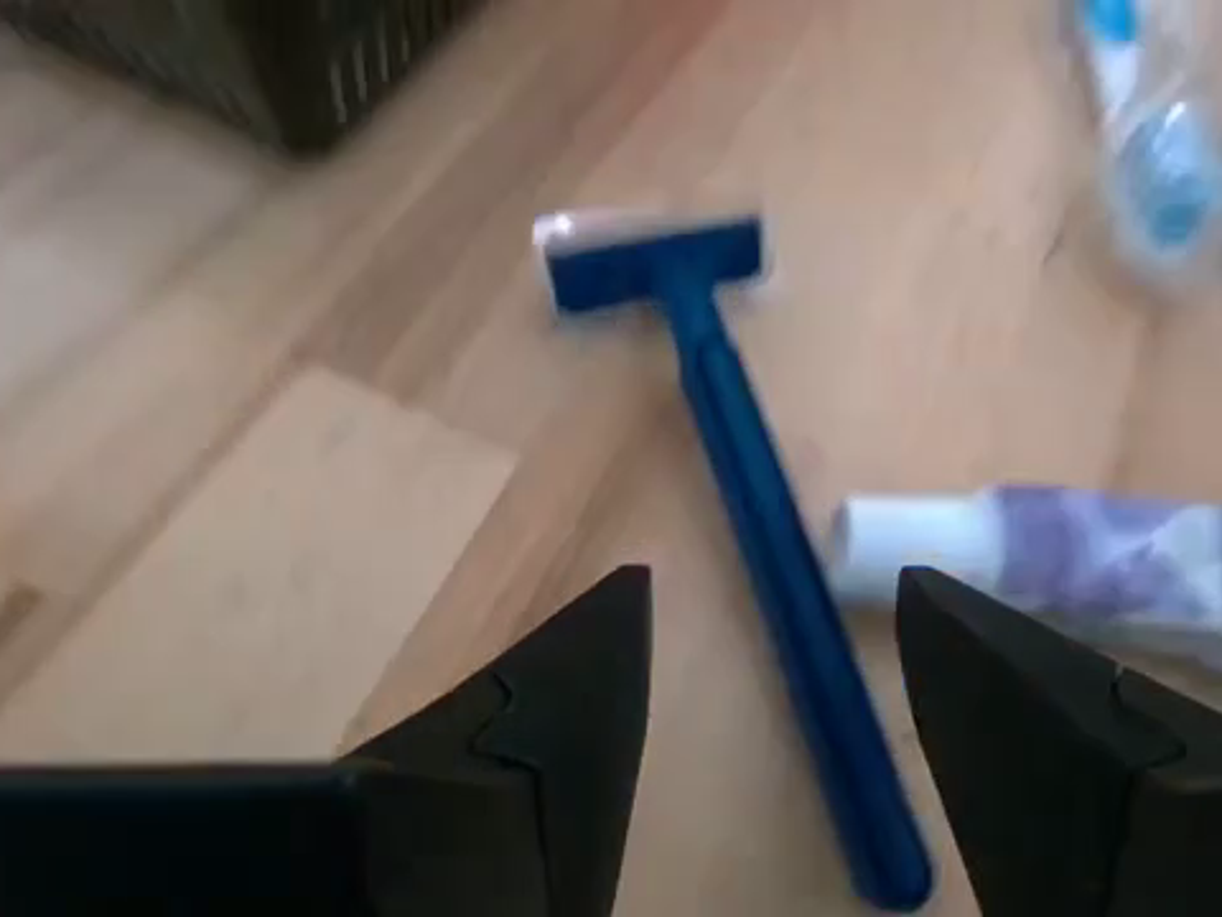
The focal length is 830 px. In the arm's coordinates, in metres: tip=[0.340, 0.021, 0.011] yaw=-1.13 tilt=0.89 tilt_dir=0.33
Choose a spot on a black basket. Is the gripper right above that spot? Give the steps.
Black basket: pixel (286, 64)
Where the gripper would land: (761, 643)
Error right in the image ≈ -0.080 m
Error up in the image ≈ 0.085 m
Image right, in the arm's axes = (cos(yaw), sin(yaw)) = (cos(-1.13), sin(-1.13)) = (0.427, -0.904)
Image up, in the arm's axes = (-sin(yaw), cos(yaw)) = (0.904, 0.427)
Move = error right × image right + error up × image up = -0.080 × (0.427, -0.904) + 0.085 × (0.904, 0.427) = (0.043, 0.109) m
New position = tip + move = (0.340, 0.021) + (0.043, 0.109) = (0.383, 0.130) m
Distance to move = √(0.043² + 0.109²) = 0.117 m
Lined up (within 0.02 m)? 0.117 ≥ 0.02, so no
